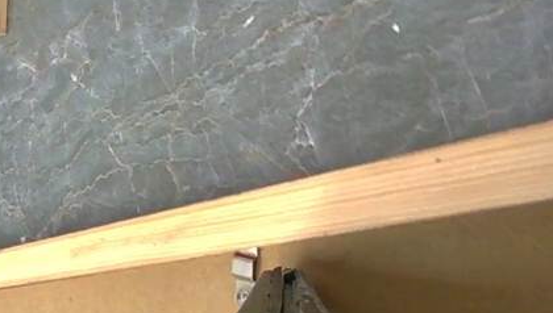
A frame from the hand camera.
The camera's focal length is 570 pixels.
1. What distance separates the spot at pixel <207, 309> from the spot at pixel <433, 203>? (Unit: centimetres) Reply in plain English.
The spot at pixel <207, 309> and the spot at pixel <433, 203> sit about 8.6 centimetres from each other.
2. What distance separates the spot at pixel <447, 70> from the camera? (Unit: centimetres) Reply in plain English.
The camera is separated from the spot at pixel <447, 70> by 14.2 centimetres.
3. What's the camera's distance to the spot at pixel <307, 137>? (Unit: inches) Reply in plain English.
From the lens, the spot at pixel <307, 137> is about 6.5 inches away.
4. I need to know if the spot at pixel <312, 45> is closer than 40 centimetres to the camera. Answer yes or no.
yes
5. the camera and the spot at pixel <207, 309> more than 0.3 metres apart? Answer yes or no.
no
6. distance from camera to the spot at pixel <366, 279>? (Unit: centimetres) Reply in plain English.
The spot at pixel <366, 279> appears at a camera distance of 14.3 centimetres.
